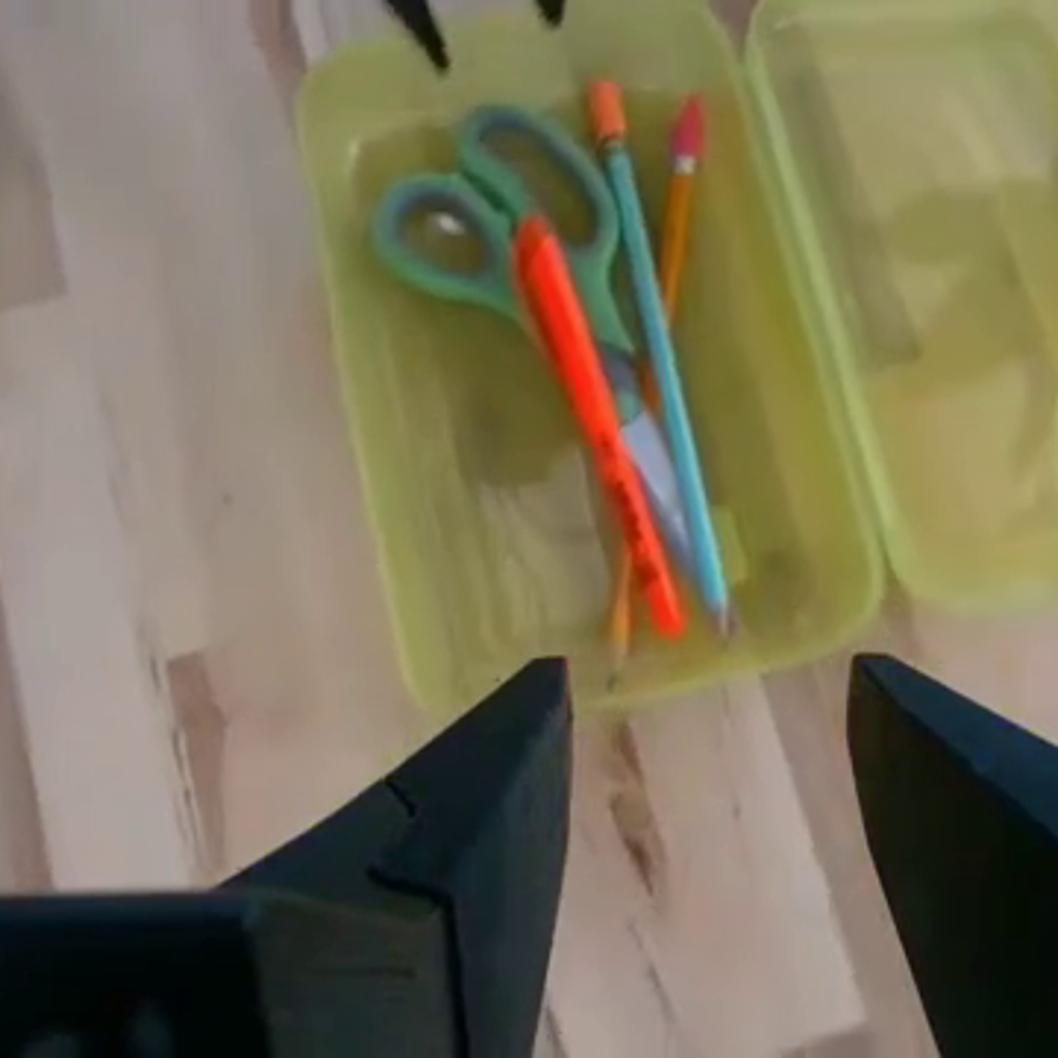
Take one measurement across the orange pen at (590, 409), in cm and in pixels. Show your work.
Actual size ≈ 13.9 cm
Edges: (524, 218), (670, 637)
Apparent size = √((670 − 524)² + (637 − 218)²) = 444 px
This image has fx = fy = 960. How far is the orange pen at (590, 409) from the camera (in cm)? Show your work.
Distance = focal length × actual size ÷ apparent size = 960 × 13.9 ÷ 444 = 30.1 cm
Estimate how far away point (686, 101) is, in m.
0.33
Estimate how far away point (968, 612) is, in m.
0.31
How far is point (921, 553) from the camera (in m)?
0.31
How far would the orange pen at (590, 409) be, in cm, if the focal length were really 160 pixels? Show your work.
Distance = focal length × actual size ÷ apparent size = 160 × 13.9 ÷ 444 = 5.0 cm
